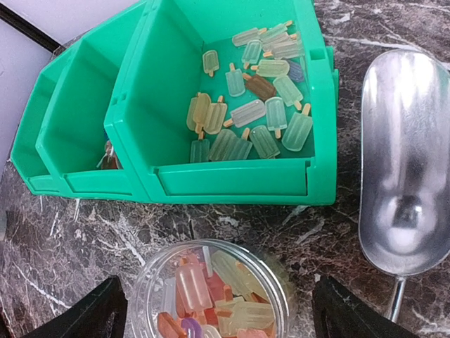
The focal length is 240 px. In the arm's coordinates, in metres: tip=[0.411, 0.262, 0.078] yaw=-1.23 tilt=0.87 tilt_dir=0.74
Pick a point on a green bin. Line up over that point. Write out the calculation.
Green bin: pixel (162, 75)
Spot straight below the gripper: (233, 286)
Gap right in the picture ≈ -0.050 m
Gap up in the picture ≈ 0.138 m
Picture right, in the arm's axes = (cos(yaw), sin(yaw)) = (cos(-1.23), sin(-1.23)) = (0.334, -0.942)
Picture up, in the arm's axes = (-sin(yaw), cos(yaw)) = (0.942, 0.334)
Move = gap right * picture right + gap up * picture up = -0.050 * (0.334, -0.942) + 0.138 * (0.942, 0.334) = (0.113, 0.093) m
Goal = tip + move = (0.411, 0.262) + (0.113, 0.093) = (0.524, 0.355) m
Length of the move = sqrt(0.113^2 + 0.093^2) = 0.146 m
Lined up already (within 0.02 m)? 0.146 >= 0.02, so no
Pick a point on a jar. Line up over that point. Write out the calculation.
Jar: pixel (171, 255)
Spot straight below the gripper: (233, 286)
Gap right in the picture ≈ -0.037 m
Gap up in the picture ≈ 0.015 m
Picture right, in the arm's axes = (cos(yaw), sin(yaw)) = (cos(-1.23), sin(-1.23)) = (0.334, -0.942)
Picture up, in the arm's axes = (-sin(yaw), cos(yaw)) = (0.942, 0.334)
Move = gap right * picture right + gap up * picture up = -0.037 * (0.334, -0.942) + 0.015 * (0.942, 0.334) = (0.002, 0.040) m
Goal = tip + move = (0.411, 0.262) + (0.002, 0.040) = (0.413, 0.302) m
Length of the move = sqrt(0.002^2 + 0.040^2) = 0.040 m
Lined up already (within 0.02 m)? 0.040 >= 0.02, so no
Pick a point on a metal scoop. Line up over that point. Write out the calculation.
Metal scoop: pixel (391, 234)
Spot straight below the gripper: (233, 286)
Gap right in the picture ≈ 0.081 m
Gap up in the picture ≈ 0.020 m
Picture right, in the arm's axes = (cos(yaw), sin(yaw)) = (cos(-1.23), sin(-1.23)) = (0.334, -0.942)
Picture up, in the arm's axes = (-sin(yaw), cos(yaw)) = (0.942, 0.334)
Move = gap right * picture right + gap up * picture up = 0.081 * (0.334, -0.942) + 0.020 * (0.942, 0.334) = (0.046, -0.070) m
Goal = tip + move = (0.411, 0.262) + (0.046, -0.070) = (0.457, 0.192) m
Length of the move = sqrt(0.046^2 + (-0.070)^2) = 0.084 m
Lined up already (within 0.02 m)? 0.084 >= 0.02, so no
